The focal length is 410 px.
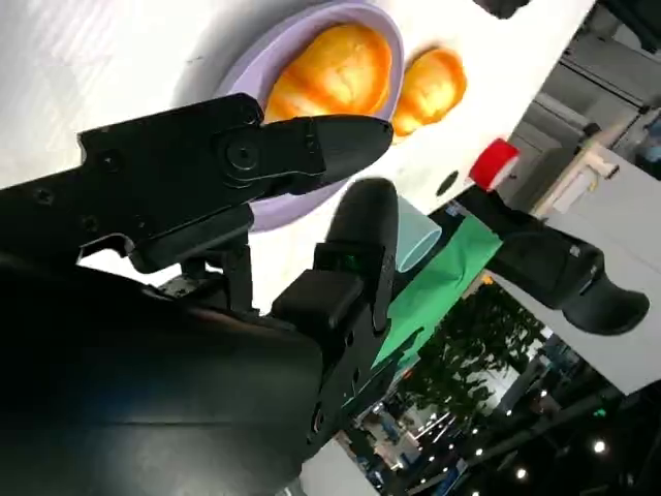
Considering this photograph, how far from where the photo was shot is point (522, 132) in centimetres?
215.7

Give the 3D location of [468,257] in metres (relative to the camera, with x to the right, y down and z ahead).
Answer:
(0.400, 0.019, 1.176)

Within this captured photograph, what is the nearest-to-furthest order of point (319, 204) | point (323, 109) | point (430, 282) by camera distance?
point (323, 109) → point (319, 204) → point (430, 282)

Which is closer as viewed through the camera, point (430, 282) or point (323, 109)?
point (323, 109)

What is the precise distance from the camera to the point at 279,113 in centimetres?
27.2

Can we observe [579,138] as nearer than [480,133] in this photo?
No

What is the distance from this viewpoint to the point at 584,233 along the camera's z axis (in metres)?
2.255

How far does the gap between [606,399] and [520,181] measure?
3.382m

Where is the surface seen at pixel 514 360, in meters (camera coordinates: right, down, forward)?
(1.918, 1.135, 4.195)

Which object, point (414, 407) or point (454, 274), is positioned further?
point (414, 407)

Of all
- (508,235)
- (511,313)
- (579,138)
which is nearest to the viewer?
(508,235)

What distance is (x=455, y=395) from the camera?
426.7 cm

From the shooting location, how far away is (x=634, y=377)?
2.244 meters

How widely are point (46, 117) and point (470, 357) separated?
4514mm

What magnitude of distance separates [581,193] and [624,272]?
0.490m

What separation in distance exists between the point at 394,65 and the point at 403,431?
4601 mm

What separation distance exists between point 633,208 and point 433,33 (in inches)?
88.43

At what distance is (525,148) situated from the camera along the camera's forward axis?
215.1 centimetres

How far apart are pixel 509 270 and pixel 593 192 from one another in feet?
3.487

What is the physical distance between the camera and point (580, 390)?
4340 mm

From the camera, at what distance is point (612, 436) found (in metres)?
4.150

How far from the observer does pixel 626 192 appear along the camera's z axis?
208.2cm

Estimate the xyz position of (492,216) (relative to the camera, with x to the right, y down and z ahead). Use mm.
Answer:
(643, -139, 1611)
